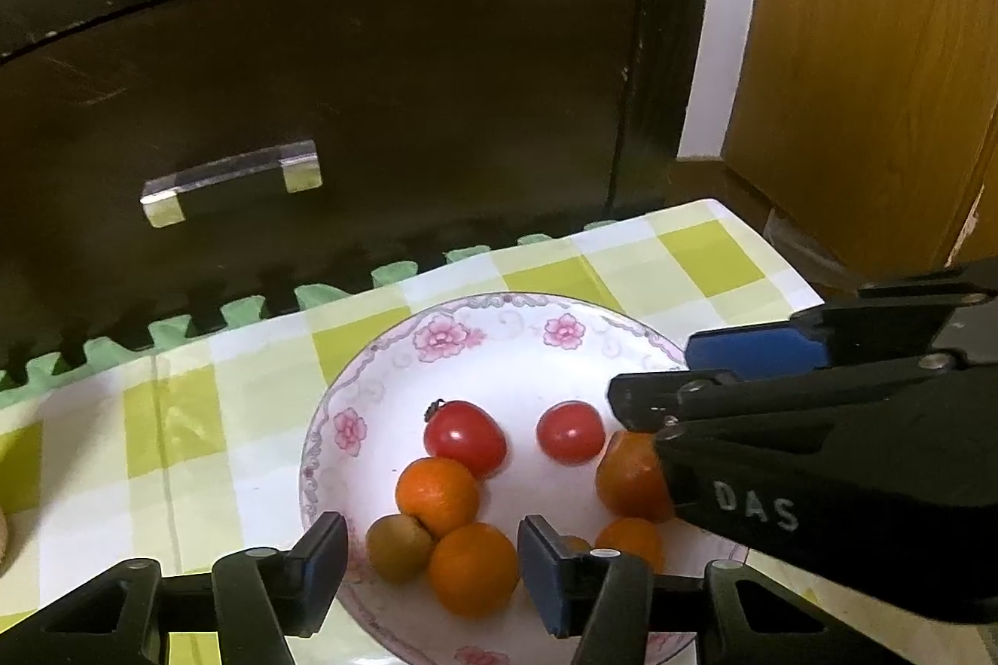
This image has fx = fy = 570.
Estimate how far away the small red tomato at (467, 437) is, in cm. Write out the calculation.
Actual span: about 3.7 cm
Edges: (424, 416), (505, 456)
Span in the image = sqrt((505 - 424)^2 + (456 - 416)^2) = 90 px
Distance from the camera = focal length * actual span / span in the image = 570 * 3.7 / 90 = 23.4 cm
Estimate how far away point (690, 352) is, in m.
0.18
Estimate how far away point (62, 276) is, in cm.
26.4
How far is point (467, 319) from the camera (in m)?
0.27
